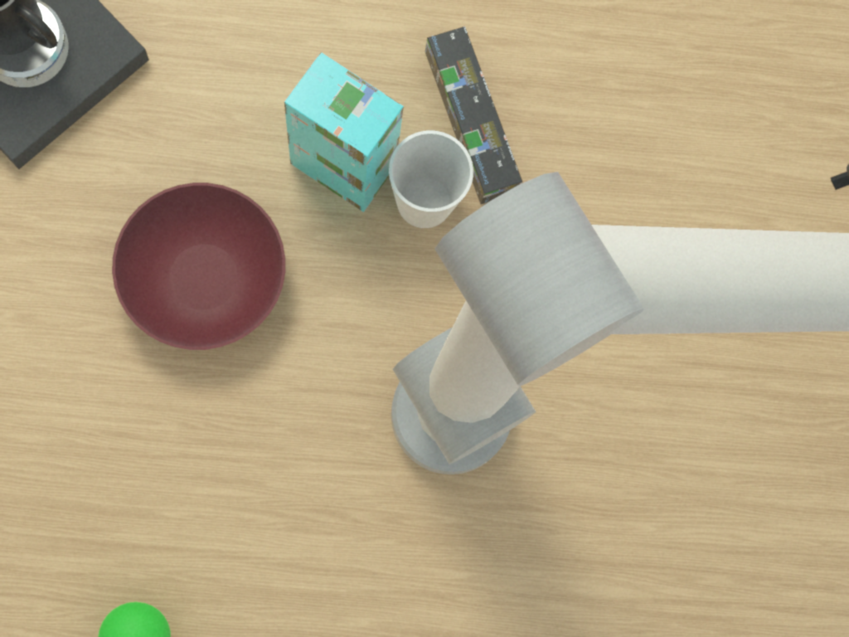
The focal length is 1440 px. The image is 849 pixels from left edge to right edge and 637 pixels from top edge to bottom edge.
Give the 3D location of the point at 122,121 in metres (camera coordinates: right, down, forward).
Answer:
(-0.310, -0.202, 1.472)

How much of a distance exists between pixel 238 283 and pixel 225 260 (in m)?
0.027

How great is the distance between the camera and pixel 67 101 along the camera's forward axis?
4.725ft

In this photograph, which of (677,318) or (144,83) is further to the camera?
(144,83)

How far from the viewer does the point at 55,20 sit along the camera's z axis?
142.0 centimetres

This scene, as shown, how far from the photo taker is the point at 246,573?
1388 mm

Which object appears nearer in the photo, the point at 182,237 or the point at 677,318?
the point at 677,318

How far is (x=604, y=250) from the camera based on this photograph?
33.79 inches

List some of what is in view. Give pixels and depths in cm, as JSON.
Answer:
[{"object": "bowl", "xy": [198, 266], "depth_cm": 144.2}, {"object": "cup", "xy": [429, 177], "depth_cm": 147.4}]

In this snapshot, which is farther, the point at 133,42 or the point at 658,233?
the point at 133,42

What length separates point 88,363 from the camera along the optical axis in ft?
4.658

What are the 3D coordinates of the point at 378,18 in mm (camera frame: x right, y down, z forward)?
(-48, -315, 1511)

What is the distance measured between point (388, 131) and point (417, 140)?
8.4cm

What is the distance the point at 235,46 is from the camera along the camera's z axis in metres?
1.495

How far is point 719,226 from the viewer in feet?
4.882

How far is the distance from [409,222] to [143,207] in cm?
26.7

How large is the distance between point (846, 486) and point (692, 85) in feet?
1.456

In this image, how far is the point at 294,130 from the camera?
135.6 cm
